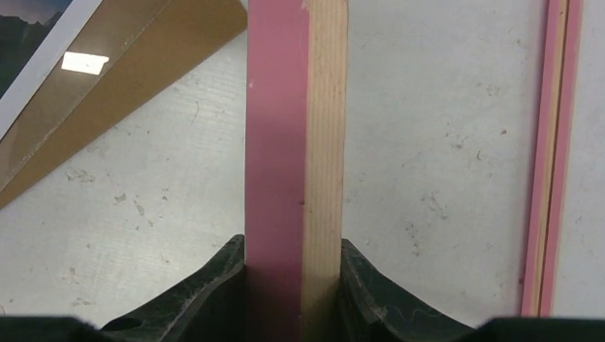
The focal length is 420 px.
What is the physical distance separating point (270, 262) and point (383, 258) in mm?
252

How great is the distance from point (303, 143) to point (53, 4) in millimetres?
286

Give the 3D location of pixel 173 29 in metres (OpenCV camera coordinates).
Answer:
(-0.096, -0.105, 0.315)

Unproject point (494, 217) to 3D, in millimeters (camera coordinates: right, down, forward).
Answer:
(164, 40, 358)

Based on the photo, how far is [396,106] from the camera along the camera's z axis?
1.124 feet

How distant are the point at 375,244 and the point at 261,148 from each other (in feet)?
0.831

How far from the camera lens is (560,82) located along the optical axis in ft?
1.176

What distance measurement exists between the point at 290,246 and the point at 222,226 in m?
0.229

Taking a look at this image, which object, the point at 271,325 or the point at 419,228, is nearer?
the point at 271,325

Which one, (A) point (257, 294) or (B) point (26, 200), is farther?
(B) point (26, 200)

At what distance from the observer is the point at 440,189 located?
35.1cm

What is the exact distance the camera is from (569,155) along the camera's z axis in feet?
1.190

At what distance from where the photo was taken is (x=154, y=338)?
60 mm

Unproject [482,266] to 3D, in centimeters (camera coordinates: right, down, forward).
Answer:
(15.5, 8.3, 35.9)

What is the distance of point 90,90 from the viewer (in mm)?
310

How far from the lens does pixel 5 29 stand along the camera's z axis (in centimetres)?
30.0

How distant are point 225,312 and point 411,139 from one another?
277 millimetres

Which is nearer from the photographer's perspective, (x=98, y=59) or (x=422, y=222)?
(x=98, y=59)

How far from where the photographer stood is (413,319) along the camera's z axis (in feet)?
0.247

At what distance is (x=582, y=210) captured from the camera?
14.46 inches

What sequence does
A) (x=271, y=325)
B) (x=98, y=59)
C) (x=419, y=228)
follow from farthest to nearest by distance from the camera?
(x=419, y=228) > (x=98, y=59) > (x=271, y=325)

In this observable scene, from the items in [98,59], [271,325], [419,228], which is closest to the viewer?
[271,325]

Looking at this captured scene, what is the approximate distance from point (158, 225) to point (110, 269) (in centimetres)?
5.2
